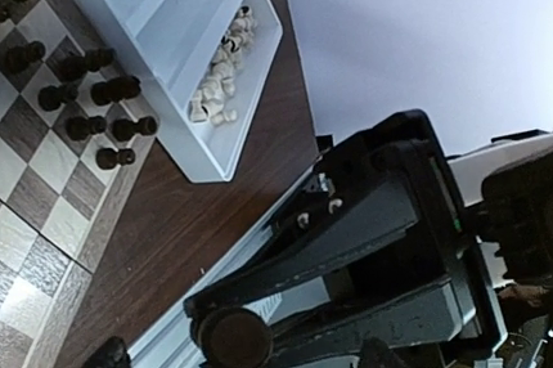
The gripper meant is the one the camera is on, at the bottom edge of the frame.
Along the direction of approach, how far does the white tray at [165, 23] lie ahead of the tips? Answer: Around 14.0 in forward.
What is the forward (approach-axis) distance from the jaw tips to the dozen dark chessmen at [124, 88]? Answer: Still 8.2 in.
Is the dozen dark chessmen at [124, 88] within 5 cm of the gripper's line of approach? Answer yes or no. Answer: no
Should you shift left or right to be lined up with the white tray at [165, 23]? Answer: Left, I think.
